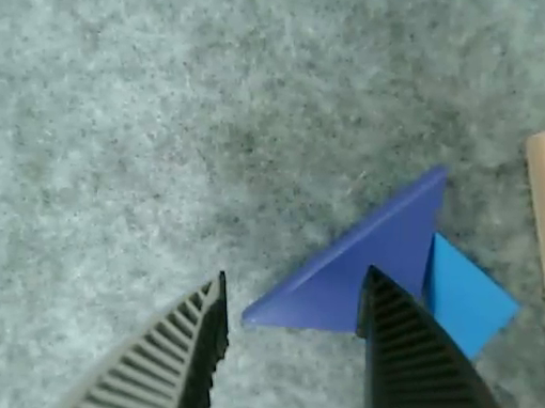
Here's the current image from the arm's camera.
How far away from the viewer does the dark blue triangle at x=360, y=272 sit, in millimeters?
123 millimetres.
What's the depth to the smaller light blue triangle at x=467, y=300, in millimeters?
126 millimetres.
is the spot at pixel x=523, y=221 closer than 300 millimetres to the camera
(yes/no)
Yes.
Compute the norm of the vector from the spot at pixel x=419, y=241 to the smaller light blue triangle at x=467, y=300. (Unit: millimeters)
21 millimetres.
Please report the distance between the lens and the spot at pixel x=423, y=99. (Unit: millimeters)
125 millimetres.
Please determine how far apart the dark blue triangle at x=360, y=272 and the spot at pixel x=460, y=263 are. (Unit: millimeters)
26 millimetres.
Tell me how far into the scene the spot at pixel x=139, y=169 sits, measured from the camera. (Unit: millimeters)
126 millimetres.
